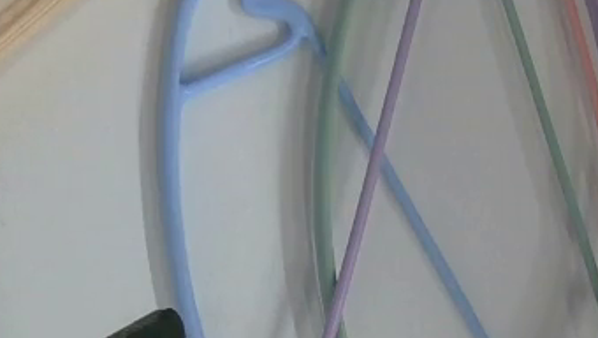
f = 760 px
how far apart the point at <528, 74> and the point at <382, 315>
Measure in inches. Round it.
5 inches
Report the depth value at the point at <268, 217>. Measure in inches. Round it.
12 inches
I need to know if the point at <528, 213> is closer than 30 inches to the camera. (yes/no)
yes
